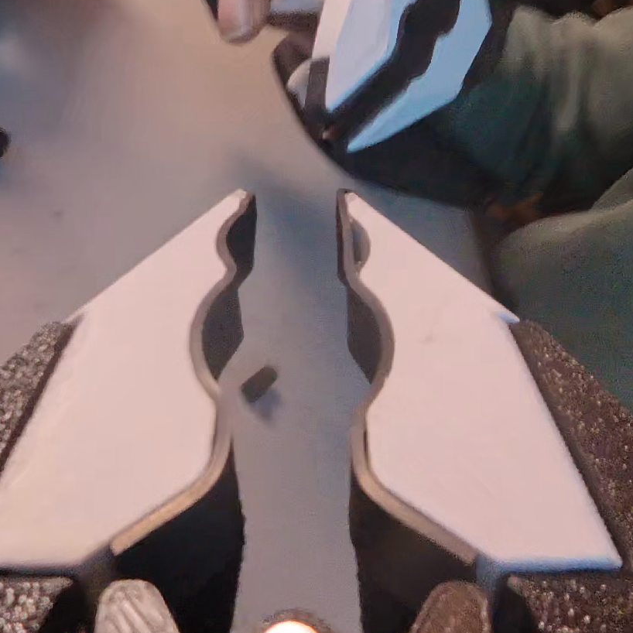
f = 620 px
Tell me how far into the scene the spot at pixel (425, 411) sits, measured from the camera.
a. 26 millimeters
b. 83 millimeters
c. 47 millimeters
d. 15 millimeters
b

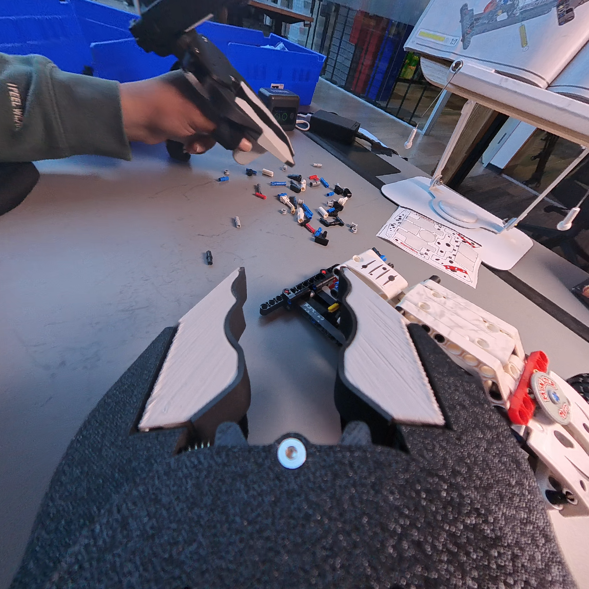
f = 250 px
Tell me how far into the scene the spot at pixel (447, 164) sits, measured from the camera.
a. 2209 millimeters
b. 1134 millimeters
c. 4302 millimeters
a

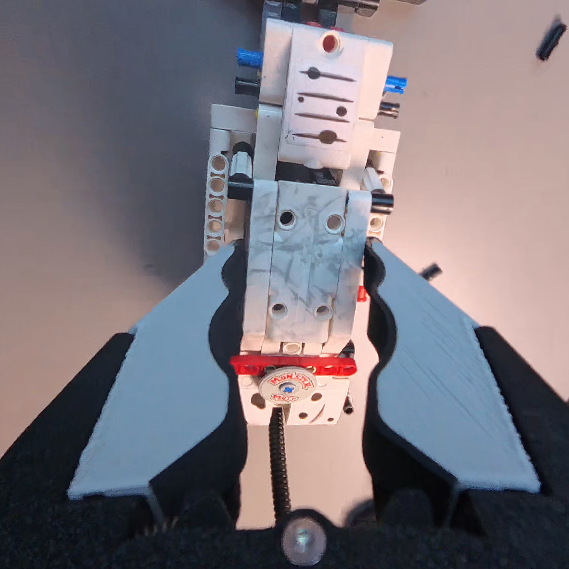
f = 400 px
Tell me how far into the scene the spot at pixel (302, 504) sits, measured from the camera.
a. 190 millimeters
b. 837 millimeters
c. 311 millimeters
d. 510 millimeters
c

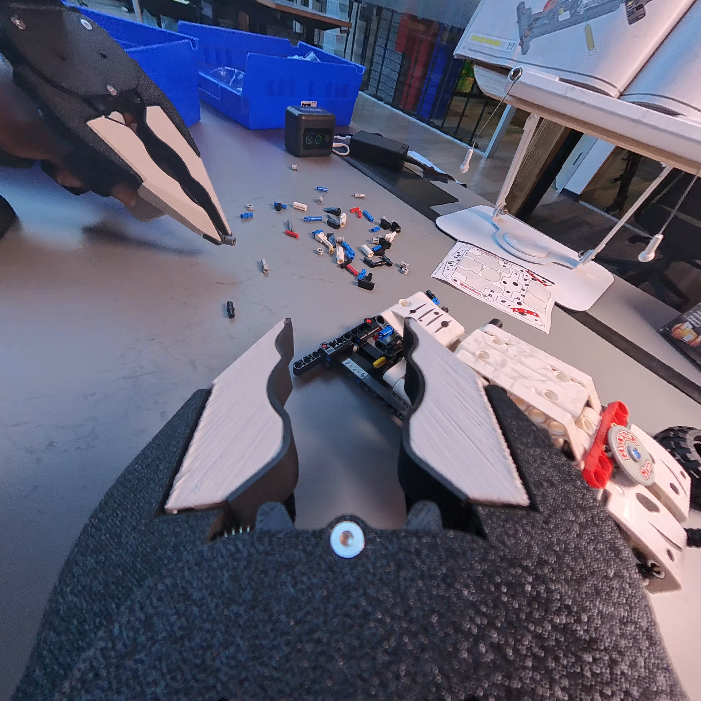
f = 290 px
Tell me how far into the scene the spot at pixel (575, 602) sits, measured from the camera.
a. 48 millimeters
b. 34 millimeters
a

